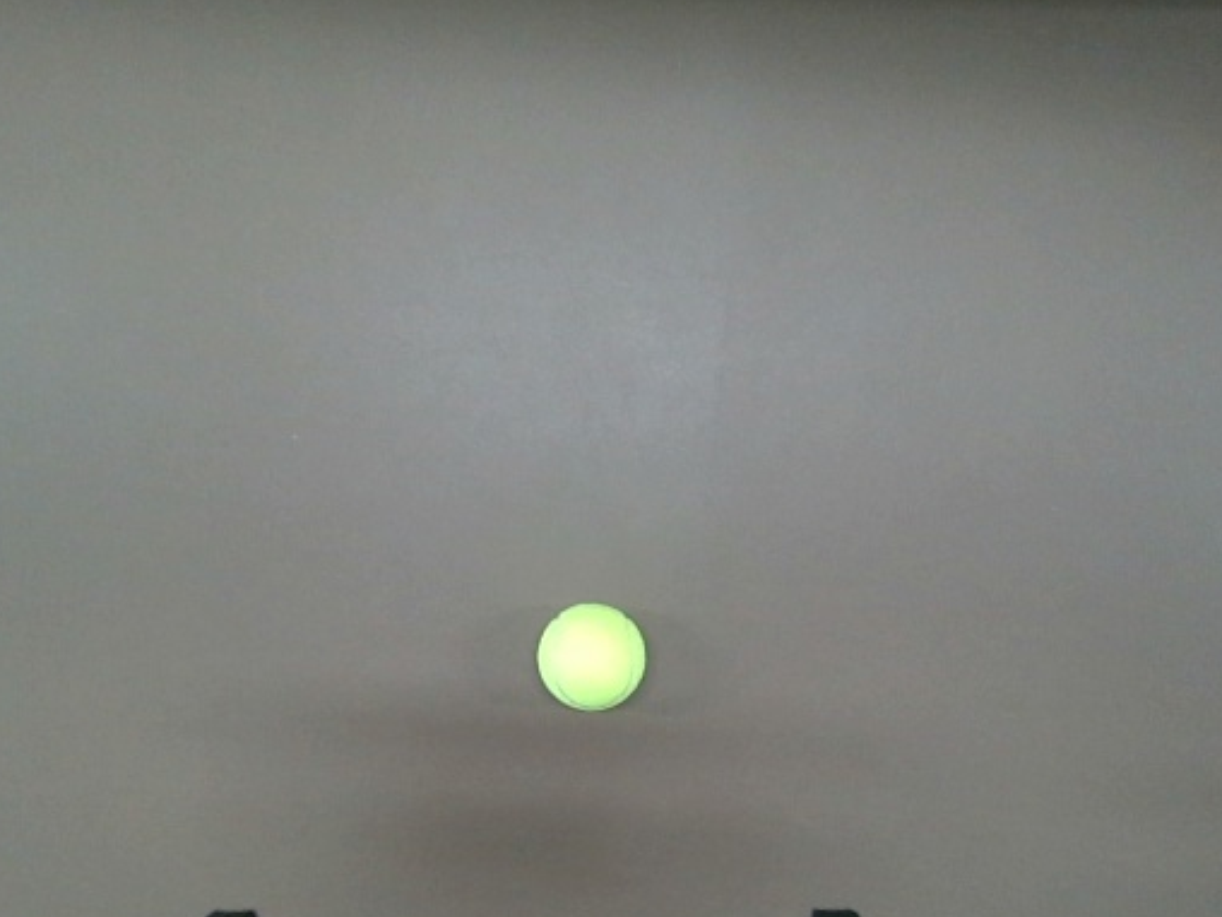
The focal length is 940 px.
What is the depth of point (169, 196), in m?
0.59
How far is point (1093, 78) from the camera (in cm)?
57.1
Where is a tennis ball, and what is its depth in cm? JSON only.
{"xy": [592, 658], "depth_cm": 55.7}
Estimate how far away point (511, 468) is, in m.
0.60
